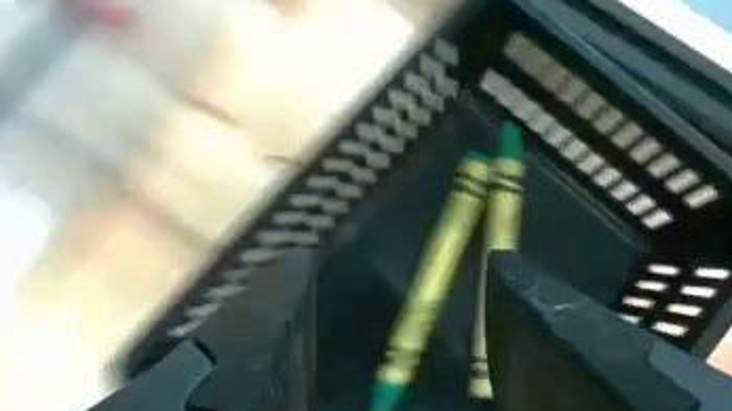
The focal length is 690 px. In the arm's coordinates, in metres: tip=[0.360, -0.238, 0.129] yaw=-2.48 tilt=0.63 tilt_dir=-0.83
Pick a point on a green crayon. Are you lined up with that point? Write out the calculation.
Green crayon: at (433, 279)
Where the gripper would land if lowered straight down: (401, 330)
Error right in the picture ≈ 0.010 m
Error up in the picture ≈ 0.016 m
Picture right, in the arm's axes = (cos(yaw), sin(yaw)) = (cos(-2.48), sin(-2.48)) = (-0.789, -0.614)
Picture up, in the arm's axes = (-sin(yaw), cos(yaw)) = (0.614, -0.789)
Move = error right · picture right + error up · picture up = 0.010 · (-0.789, -0.614) + 0.016 · (0.614, -0.789) = (0.002, -0.019) m
Goal = tip + move = (0.360, -0.238) + (0.002, -0.019) = (0.362, -0.257) m
Length of the move = √(0.002² + (-0.019)²) = 0.019 m
Lined up (within 0.02 m)? 0.019 < 0.02, so yes
